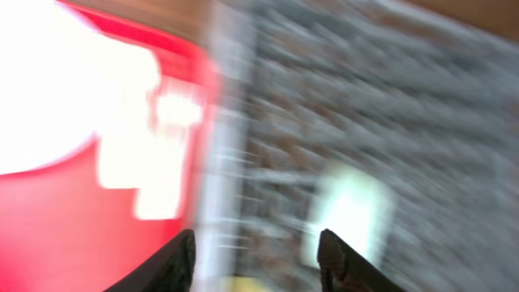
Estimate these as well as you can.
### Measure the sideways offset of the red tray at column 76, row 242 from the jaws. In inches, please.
My estimate is 7.3 inches to the left.

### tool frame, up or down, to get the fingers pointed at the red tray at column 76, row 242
The gripper should go down.

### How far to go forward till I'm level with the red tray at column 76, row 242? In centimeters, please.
Roughly 12.9 centimeters.

